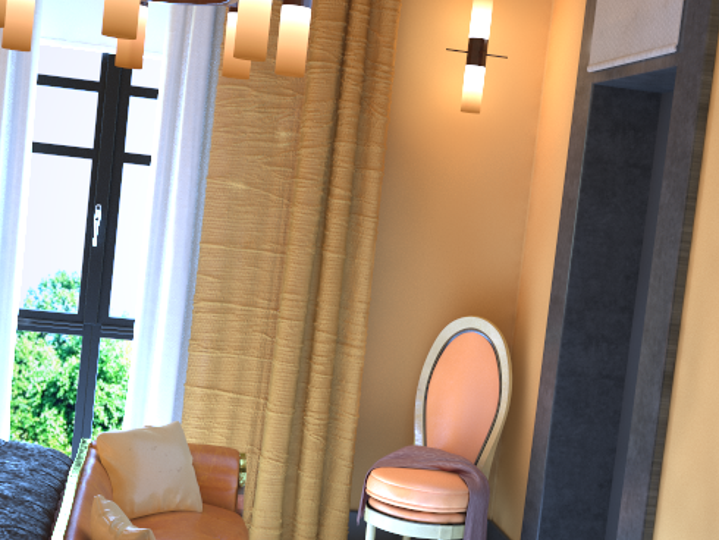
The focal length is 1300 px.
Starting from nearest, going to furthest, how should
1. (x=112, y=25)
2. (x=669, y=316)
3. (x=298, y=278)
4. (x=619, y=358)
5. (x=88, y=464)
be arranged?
(x=112, y=25) → (x=669, y=316) → (x=88, y=464) → (x=619, y=358) → (x=298, y=278)

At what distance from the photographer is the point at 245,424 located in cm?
568

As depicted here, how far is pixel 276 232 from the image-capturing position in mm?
5638

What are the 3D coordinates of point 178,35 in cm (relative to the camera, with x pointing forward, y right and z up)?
(556, -77, 99)

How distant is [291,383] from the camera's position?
561 centimetres

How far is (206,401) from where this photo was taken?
5.64 m

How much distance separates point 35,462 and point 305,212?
167 cm

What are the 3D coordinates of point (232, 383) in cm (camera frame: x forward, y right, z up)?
(566, -55, -50)

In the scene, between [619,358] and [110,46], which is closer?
[619,358]

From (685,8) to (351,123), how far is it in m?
1.74

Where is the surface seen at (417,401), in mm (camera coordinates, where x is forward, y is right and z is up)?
(5812, 260, -589)

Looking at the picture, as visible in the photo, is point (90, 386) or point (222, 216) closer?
point (222, 216)

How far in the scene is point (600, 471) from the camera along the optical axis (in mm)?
5234

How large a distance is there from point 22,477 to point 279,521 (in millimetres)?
1695

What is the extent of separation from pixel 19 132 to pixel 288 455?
5.84 ft

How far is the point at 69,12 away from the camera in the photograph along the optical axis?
5.79 meters

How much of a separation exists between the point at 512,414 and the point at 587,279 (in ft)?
3.12

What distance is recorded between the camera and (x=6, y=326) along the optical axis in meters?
5.54

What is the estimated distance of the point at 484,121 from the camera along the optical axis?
588 cm

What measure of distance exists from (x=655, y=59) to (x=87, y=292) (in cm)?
279

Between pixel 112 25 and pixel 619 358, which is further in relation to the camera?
pixel 619 358

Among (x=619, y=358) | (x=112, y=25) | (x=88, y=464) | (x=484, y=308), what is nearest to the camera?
(x=112, y=25)

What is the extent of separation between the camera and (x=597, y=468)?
17.2 ft
